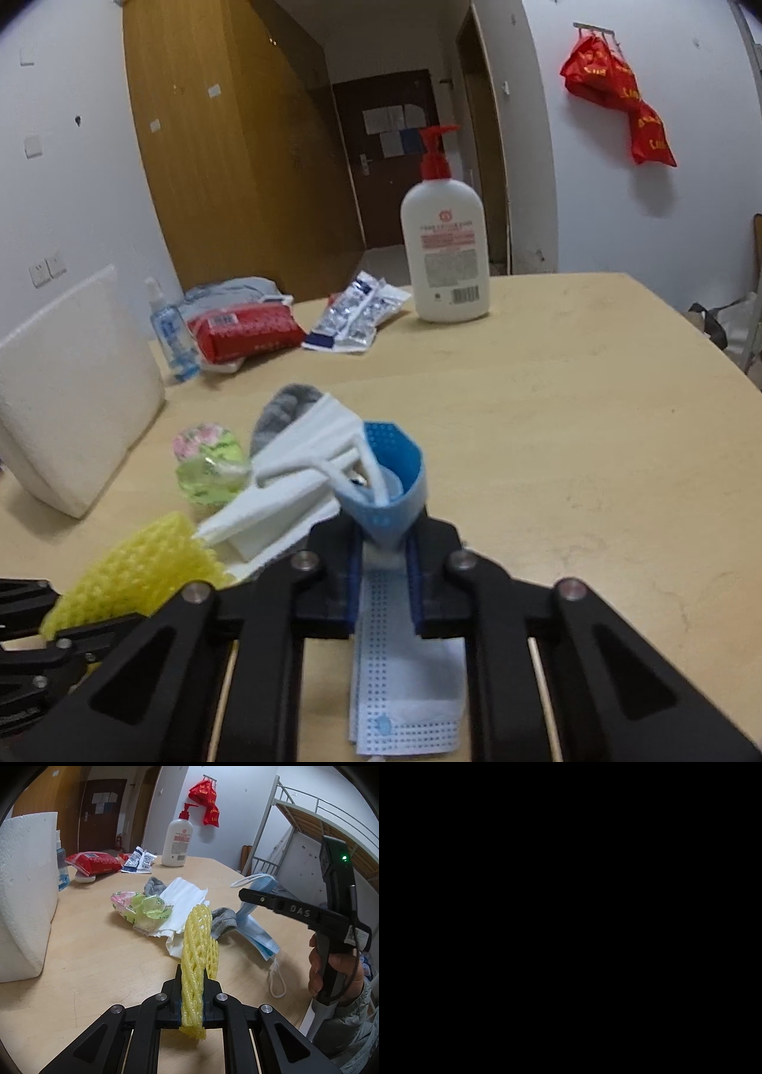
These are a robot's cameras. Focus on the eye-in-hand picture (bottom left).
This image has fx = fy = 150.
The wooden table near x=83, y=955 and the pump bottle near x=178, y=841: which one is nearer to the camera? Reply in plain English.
The wooden table sits closer.
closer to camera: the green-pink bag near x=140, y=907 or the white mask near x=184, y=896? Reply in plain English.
Looks like the green-pink bag.
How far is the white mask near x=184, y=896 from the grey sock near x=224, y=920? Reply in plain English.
Best guess: 71 millimetres.
